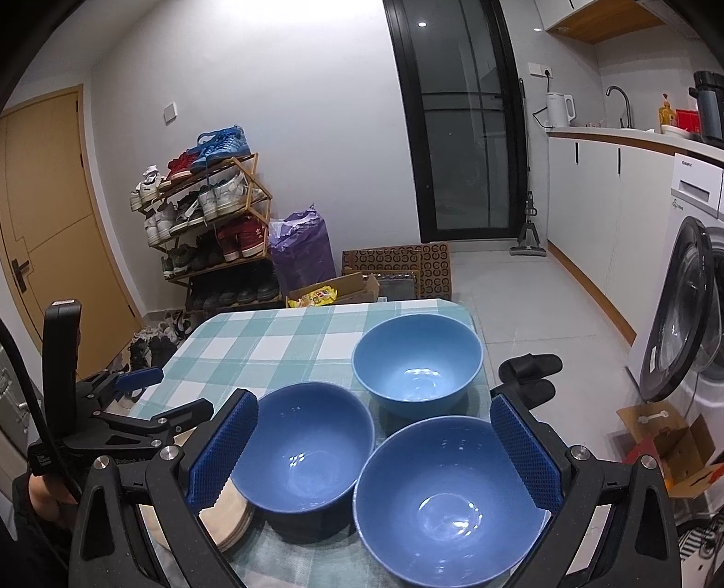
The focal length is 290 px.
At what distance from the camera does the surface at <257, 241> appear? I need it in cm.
Roughly 113.4 cm.

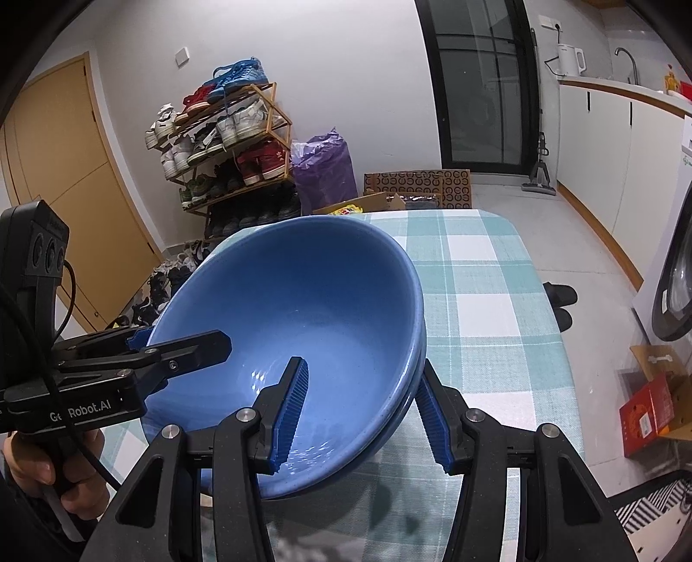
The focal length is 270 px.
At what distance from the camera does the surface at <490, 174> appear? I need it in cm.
Roughly 156.9 cm.

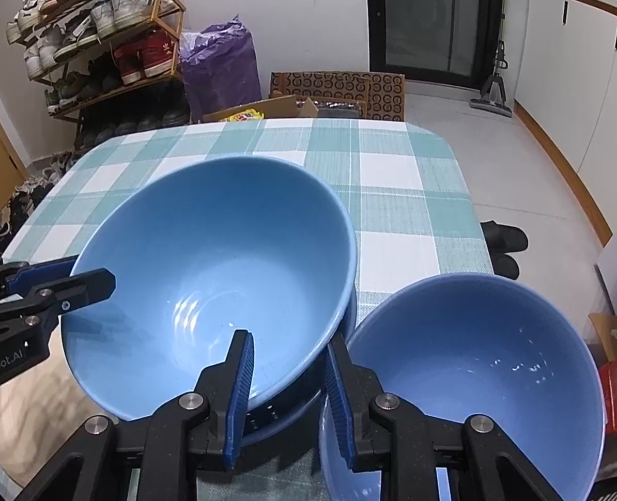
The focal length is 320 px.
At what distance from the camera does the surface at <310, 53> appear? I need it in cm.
Roughly 100.3 cm.

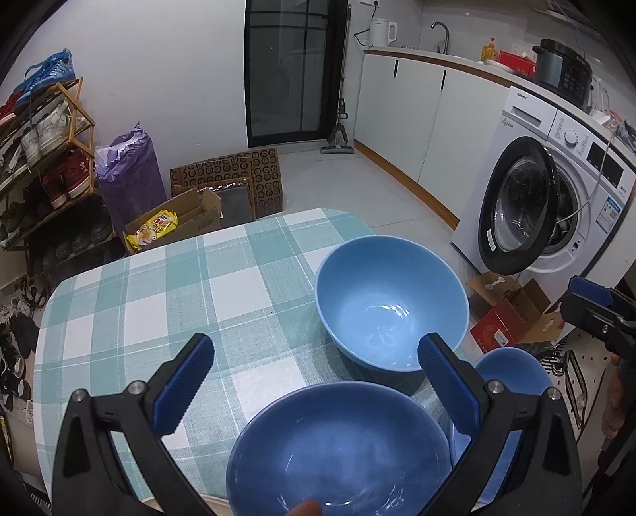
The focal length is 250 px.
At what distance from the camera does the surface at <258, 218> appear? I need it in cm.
Roughly 113.3 cm.

